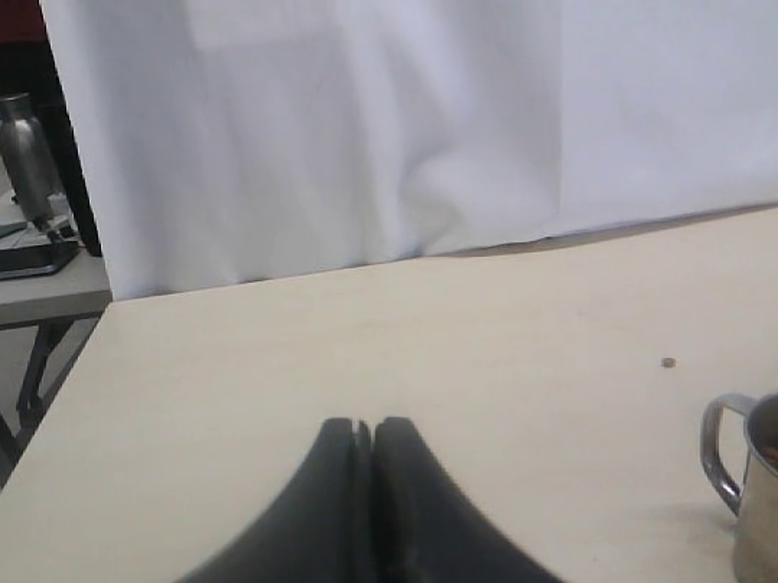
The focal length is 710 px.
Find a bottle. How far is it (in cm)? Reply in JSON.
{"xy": [22, 142], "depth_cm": 94.4}
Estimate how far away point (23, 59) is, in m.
0.899
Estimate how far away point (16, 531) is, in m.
0.423
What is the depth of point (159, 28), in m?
0.584
